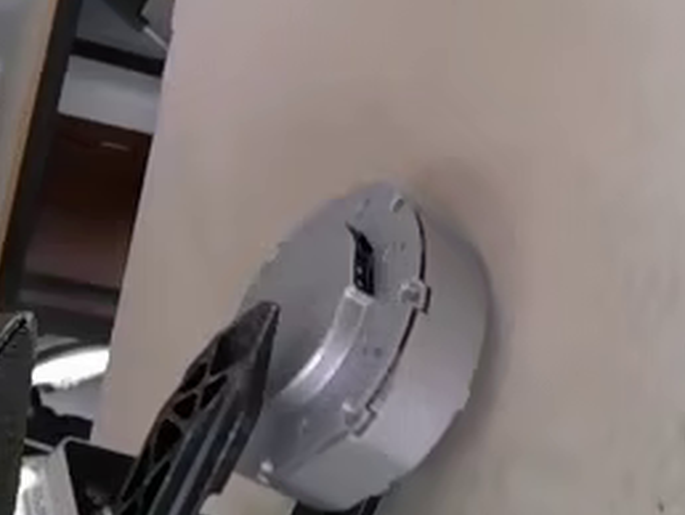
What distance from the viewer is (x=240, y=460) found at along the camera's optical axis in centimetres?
29.8

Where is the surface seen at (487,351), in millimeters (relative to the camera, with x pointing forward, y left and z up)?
(282, -37, -24)

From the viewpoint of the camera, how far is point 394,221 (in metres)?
0.293

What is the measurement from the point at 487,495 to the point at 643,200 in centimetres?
8.3

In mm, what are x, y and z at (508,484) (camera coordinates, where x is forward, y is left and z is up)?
(261, -39, -55)

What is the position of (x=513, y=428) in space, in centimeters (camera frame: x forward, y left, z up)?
(26.4, -4.1, -4.2)

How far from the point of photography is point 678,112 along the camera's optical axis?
0.237 meters

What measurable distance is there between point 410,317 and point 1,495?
18.5 centimetres

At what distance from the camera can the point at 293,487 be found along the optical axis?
286 mm

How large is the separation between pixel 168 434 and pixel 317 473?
0.041 meters

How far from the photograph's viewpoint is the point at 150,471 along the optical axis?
0.275 metres

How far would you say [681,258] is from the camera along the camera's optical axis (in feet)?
0.745

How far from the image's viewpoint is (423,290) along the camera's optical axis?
0.271 metres

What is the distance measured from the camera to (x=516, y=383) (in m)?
0.268

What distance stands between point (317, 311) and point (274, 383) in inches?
0.89

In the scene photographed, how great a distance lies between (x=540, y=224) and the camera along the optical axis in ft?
0.895
